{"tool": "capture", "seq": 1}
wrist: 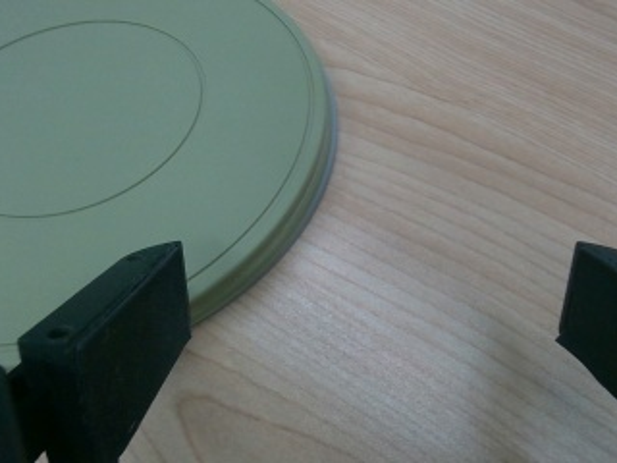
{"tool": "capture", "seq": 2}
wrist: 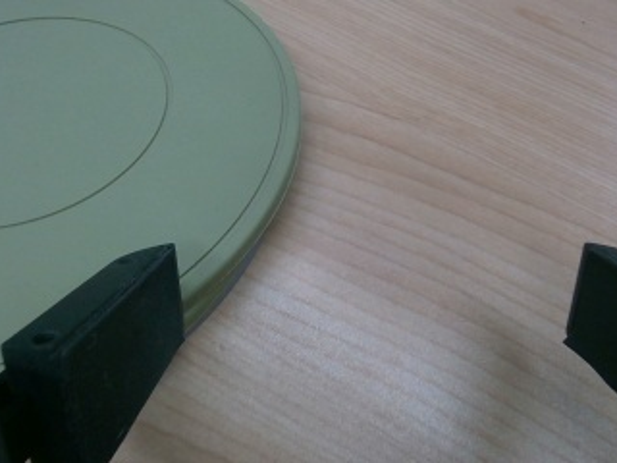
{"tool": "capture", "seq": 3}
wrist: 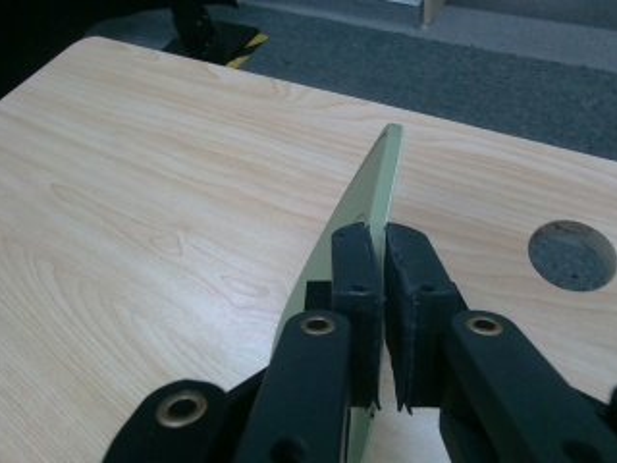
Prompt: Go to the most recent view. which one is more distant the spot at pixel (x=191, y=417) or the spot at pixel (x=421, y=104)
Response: The spot at pixel (x=421, y=104) is further.

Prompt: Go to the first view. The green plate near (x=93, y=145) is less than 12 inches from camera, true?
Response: Yes

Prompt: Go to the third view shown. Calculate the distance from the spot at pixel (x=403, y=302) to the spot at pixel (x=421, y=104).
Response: ~47.2 inches

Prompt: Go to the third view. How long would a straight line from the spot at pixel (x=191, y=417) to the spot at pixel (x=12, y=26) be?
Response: ~58.1 inches

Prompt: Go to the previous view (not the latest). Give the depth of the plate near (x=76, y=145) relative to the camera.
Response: The camera is 4.4 inches from the plate near (x=76, y=145).

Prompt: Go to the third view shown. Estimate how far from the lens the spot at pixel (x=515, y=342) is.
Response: Roughly 2.6 inches.

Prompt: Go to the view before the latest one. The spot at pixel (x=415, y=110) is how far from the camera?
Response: Somewhere near 5.9 inches.

